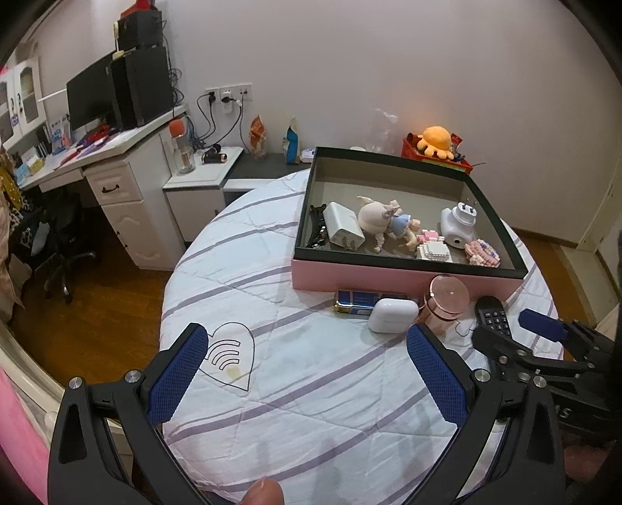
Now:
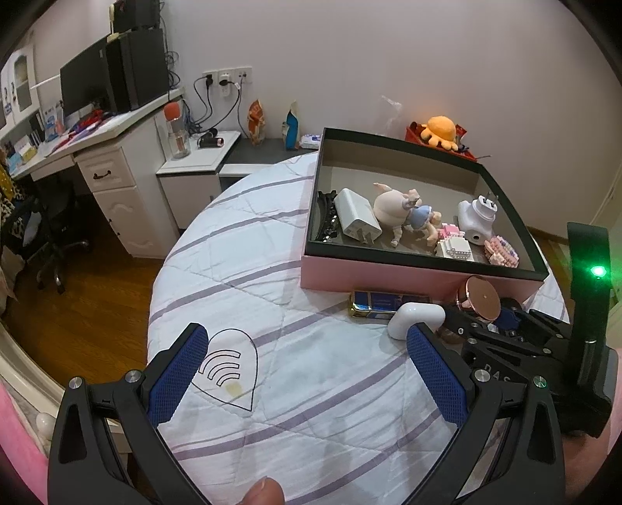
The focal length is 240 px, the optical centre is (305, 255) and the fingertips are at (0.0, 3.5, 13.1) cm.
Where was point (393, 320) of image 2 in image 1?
[372, 315]
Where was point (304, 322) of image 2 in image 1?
[294, 317]
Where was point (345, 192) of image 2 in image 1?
[332, 205]
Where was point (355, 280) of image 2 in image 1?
[339, 281]
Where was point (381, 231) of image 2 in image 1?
[364, 239]
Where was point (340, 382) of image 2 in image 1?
[324, 368]
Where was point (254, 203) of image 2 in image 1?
[254, 217]
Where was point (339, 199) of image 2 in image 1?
[327, 212]
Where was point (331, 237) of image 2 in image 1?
[320, 244]
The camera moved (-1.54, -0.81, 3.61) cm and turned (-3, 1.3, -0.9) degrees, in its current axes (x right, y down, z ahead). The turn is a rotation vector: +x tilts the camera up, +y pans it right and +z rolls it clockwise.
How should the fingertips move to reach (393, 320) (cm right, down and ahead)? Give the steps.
Same point in image 1: (372, 315)
Lens distortion: too large to triangulate
Depth by eye ≈ 18.1 cm
Right of the camera ≈ 7.2 cm
Down from the camera ≈ 5.2 cm
From the fingertips = (right, down, depth) - fingertips = (7.2, 5.2, 18.1) - (0.0, 3.5, 13.1) = (7.2, 1.7, 5.0) cm
Between the fingers? no
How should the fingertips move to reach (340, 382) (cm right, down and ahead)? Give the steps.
Same point in image 1: (324, 368)
Lens distortion: too large to triangulate
Depth by eye ≈ 16.2 cm
Right of the camera ≈ 2.7 cm
Down from the camera ≈ 9.6 cm
From the fingertips = (right, down, depth) - fingertips = (2.7, 9.6, 16.2) - (0.0, 3.5, 13.1) = (2.7, 6.1, 3.1) cm
Between the fingers? no
